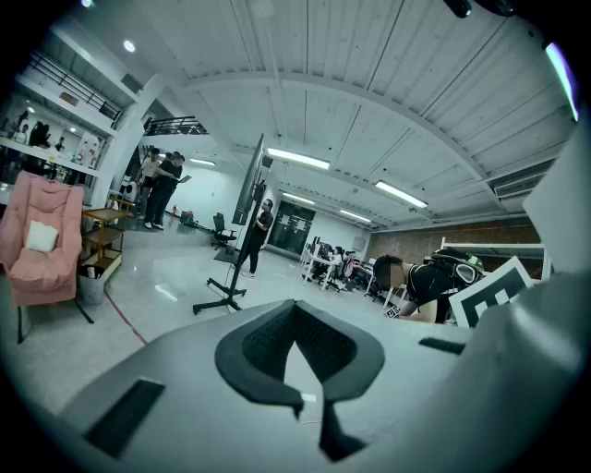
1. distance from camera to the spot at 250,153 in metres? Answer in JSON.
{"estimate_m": 3.18}
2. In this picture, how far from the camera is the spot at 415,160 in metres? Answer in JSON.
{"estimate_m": 1.78}
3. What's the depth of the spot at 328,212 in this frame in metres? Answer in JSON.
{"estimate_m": 5.40}
